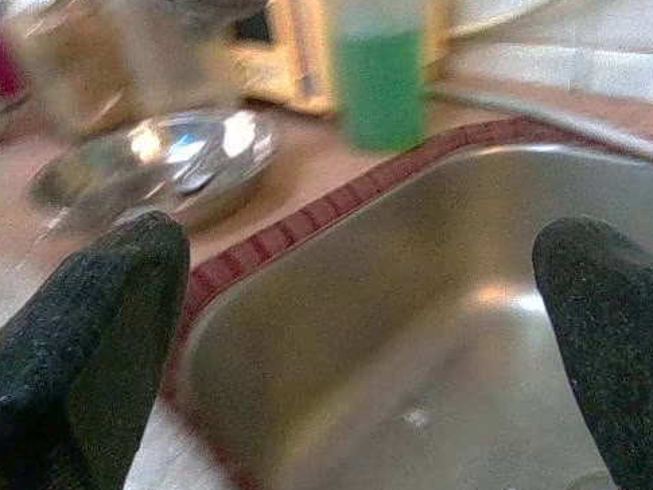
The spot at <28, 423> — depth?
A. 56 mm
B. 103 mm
A. 56 mm
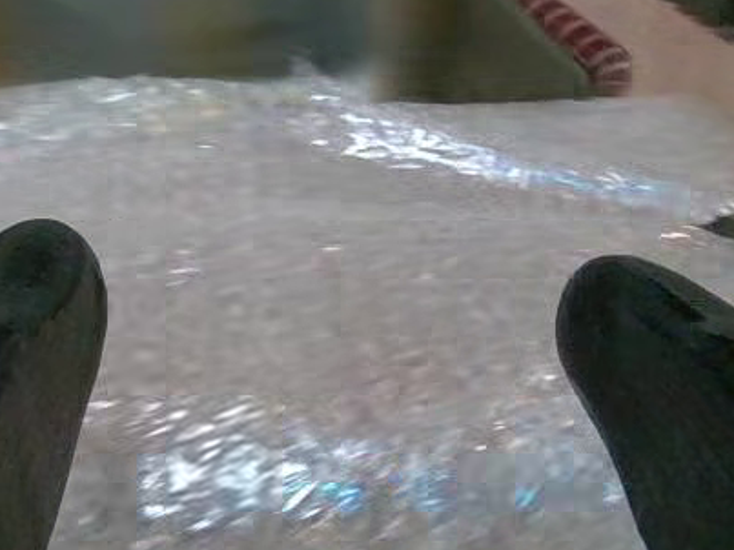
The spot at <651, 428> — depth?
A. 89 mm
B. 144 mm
A. 89 mm
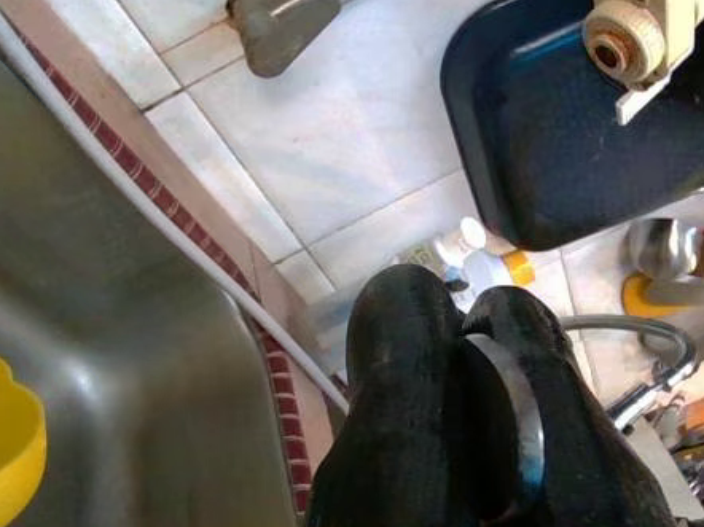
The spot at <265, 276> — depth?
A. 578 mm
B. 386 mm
A. 578 mm
